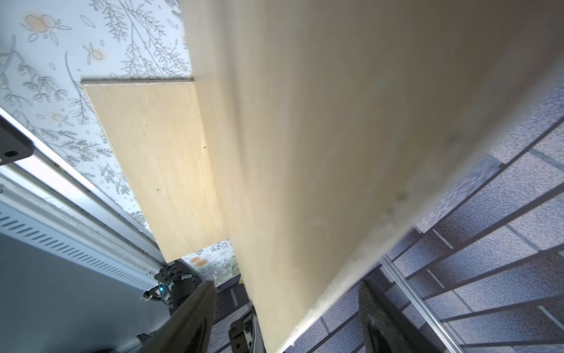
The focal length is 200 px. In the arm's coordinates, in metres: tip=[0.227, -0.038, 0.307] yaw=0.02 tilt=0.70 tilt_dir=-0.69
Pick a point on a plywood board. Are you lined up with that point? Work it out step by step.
Plywood board: pixel (147, 114)
Where the gripper would land if lowered vertically: (159, 54)
Error right in the picture ≈ -0.046 m
Error up in the picture ≈ -0.062 m
Picture right, in the arm's axes = (cos(yaw), sin(yaw)) = (cos(0.02), sin(0.02)) = (1.000, 0.020)
Picture up, in the arm's axes = (-sin(yaw), cos(yaw)) = (-0.020, 1.000)
Move = error right × picture right + error up × picture up = -0.046 × (1.000, 0.020) + (-0.062) × (-0.020, 1.000) = (-0.045, -0.063) m
Goal = tip + move = (0.227, -0.038) + (-0.045, -0.063) = (0.182, -0.101) m
Length of the move = √((-0.045)² + (-0.063)²) = 0.077 m
Lined up (within 0.02 m)? 0.077 ≥ 0.02, so no
